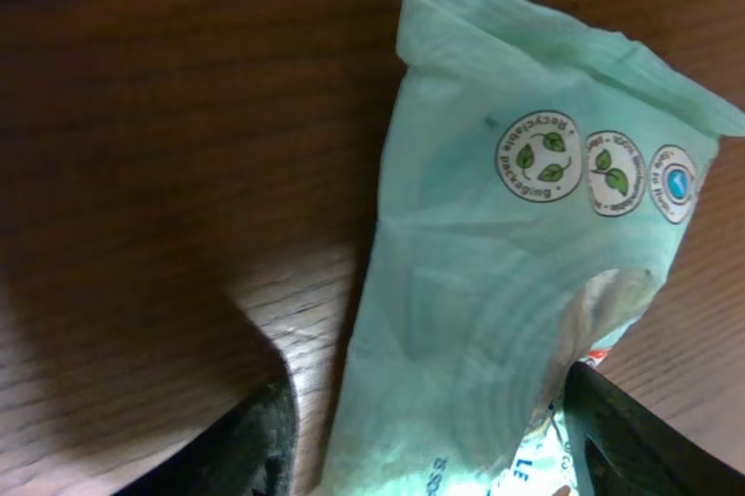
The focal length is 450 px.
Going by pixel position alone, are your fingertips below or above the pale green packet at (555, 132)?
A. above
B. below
B
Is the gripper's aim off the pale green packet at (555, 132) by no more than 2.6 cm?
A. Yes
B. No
B
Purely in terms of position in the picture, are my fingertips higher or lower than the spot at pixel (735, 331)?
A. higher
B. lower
B
